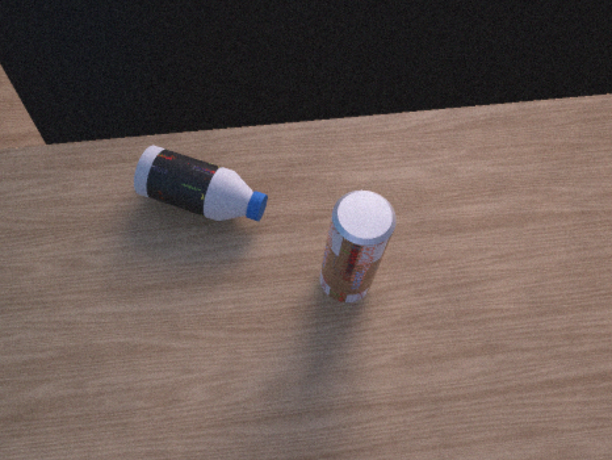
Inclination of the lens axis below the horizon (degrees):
61
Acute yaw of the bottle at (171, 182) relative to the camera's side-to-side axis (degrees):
19
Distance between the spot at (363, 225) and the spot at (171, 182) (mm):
220
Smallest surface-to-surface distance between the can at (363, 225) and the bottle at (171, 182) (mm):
80
